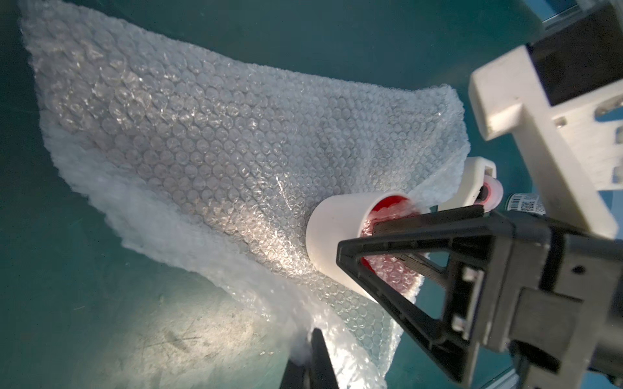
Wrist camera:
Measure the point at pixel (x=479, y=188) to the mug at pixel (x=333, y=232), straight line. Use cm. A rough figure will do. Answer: ~23 centimetres
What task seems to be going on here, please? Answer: Packing a mug in bubble wrap
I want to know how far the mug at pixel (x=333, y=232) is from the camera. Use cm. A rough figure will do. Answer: ~18 centimetres
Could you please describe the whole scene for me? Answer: A sheet of bubble wrap lies across a dark green surface, with a white mug that is red inside resting on it. A black gripper reaches in from the right, with one of its fingers at the mug's opening, and some bubble wrap appears to be inside the mug. A few other items, including a white and pink one, are partly visible near the right edge.
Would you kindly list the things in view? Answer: In view are a sheet of bubble wrap, a white mug with a red inside, a black gripper, a white bracket-like part, a small white and pink item, and a dark green surface.
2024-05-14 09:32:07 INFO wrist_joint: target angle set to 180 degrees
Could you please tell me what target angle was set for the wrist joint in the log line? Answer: The target angle was set to 180 degrees.
